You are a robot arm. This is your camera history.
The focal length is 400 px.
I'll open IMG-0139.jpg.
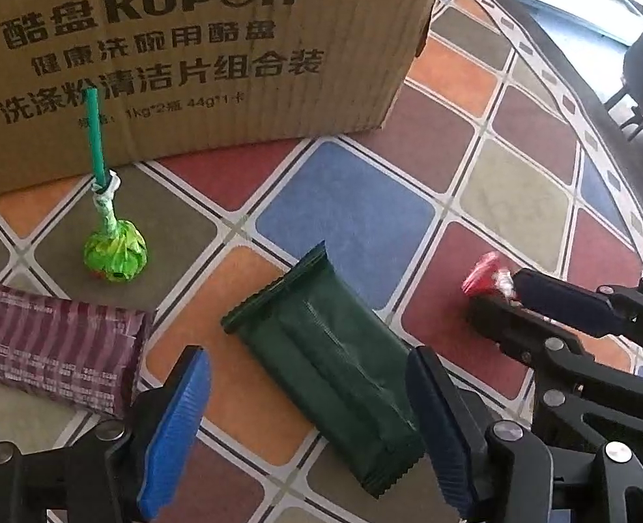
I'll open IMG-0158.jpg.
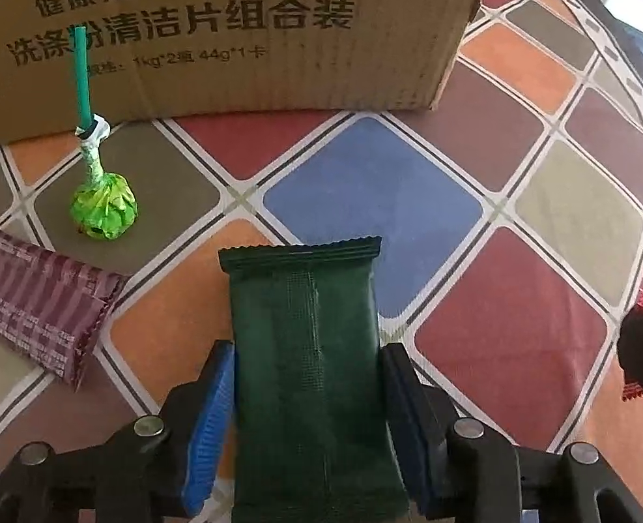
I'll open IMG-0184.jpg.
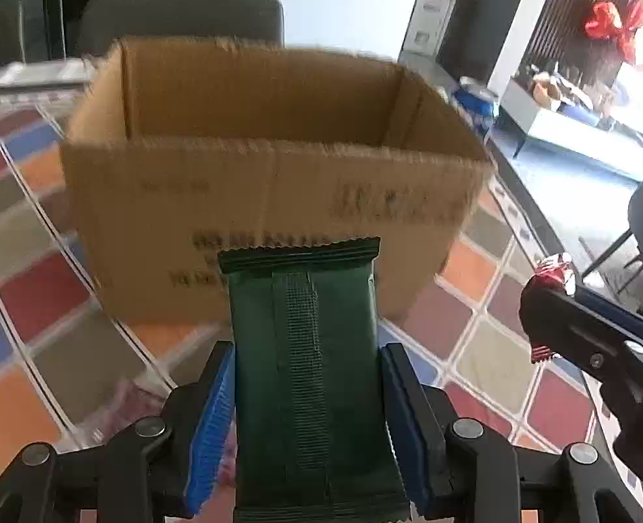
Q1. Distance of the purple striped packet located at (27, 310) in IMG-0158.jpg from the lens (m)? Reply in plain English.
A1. I'd say 0.114 meters.

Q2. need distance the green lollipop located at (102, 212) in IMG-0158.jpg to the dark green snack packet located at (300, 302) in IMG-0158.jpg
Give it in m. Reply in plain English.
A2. Approximately 0.074 meters.

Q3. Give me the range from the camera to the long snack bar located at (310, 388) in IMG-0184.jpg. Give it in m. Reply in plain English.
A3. It's 0.105 meters away.

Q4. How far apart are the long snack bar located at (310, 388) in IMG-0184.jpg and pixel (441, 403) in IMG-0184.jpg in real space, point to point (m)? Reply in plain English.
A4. That's roughly 0.036 meters.

